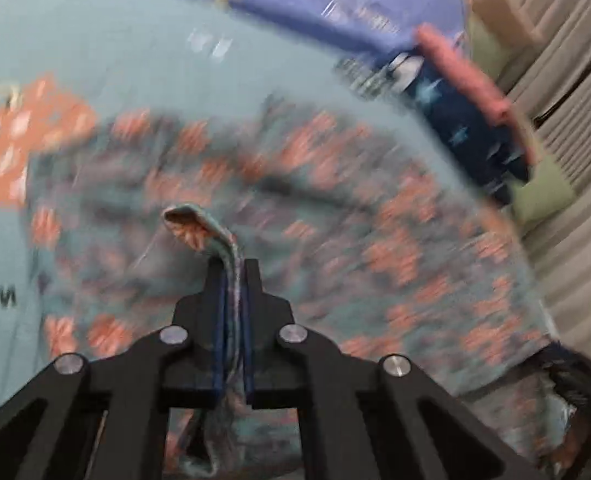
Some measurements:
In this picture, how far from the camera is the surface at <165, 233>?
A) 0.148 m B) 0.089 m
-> A) 0.148 m
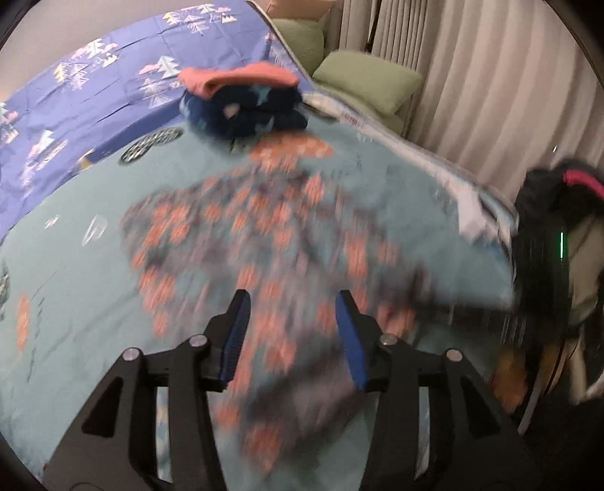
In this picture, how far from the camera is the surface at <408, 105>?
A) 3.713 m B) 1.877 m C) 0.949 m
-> C) 0.949 m
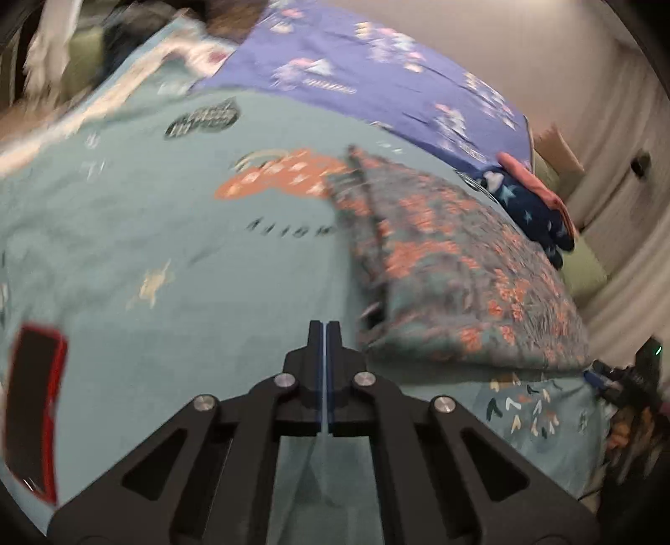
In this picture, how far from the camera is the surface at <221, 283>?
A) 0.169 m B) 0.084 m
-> A) 0.169 m
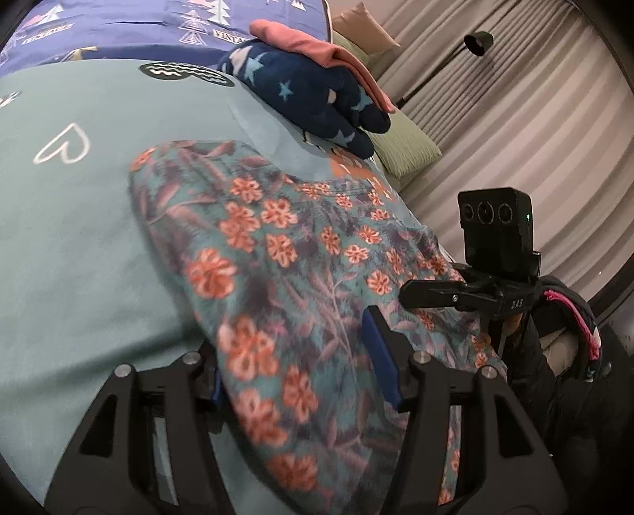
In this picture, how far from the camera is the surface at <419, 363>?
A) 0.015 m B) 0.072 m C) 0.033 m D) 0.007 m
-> B) 0.072 m
